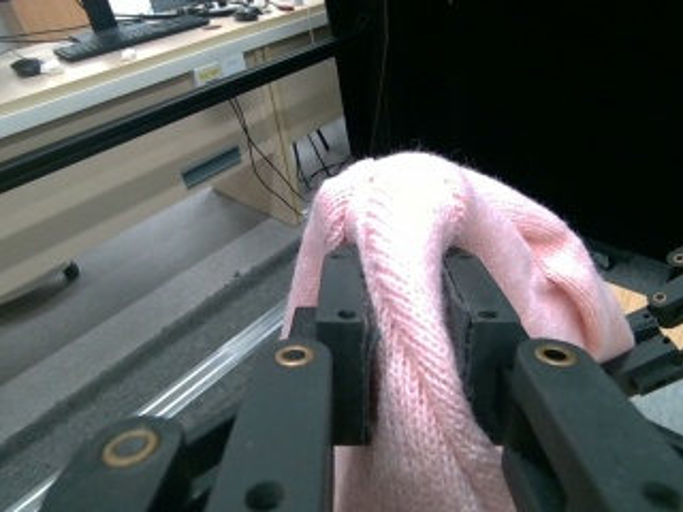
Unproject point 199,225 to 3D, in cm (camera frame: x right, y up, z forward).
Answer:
(-57.1, 12.5, 188.0)

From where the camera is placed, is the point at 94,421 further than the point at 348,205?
Yes

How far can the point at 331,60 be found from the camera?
1682 millimetres

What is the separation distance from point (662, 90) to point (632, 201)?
31.8cm

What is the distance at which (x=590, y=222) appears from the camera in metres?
1.394

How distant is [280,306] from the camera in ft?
4.789

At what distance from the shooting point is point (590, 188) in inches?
52.29

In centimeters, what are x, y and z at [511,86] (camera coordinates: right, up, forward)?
(48.6, 48.6, 131.1)

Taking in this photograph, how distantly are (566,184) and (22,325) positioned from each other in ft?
5.848

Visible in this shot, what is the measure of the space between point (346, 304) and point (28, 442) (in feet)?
4.694

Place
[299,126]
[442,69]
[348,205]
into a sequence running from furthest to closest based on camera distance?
[299,126] > [442,69] > [348,205]

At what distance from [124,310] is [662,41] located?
5.405 feet

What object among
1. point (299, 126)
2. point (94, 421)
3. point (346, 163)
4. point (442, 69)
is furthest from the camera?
point (346, 163)

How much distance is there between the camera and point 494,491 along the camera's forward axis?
3.00 inches

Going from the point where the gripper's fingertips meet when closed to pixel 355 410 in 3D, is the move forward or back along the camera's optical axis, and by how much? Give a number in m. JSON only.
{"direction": "back", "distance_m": 0.033}

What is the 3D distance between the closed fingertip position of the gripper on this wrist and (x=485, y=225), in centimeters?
3.0

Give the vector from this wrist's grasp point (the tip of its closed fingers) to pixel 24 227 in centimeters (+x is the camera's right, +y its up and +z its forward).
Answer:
(-78.1, 7.8, 102.0)

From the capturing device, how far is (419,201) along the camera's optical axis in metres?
0.103

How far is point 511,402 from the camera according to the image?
72 millimetres

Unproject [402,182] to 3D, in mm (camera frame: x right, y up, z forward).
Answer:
(14, 17, 109)

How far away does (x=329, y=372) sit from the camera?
67 millimetres

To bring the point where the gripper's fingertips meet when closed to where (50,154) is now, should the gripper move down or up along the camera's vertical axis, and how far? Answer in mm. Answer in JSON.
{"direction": "up", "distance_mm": 184}

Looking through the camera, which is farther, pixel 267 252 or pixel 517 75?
pixel 267 252

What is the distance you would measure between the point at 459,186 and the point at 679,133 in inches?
50.87

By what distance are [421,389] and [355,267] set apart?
0.088ft

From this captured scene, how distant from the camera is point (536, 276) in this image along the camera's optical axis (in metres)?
0.144

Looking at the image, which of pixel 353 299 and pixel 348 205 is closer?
pixel 353 299
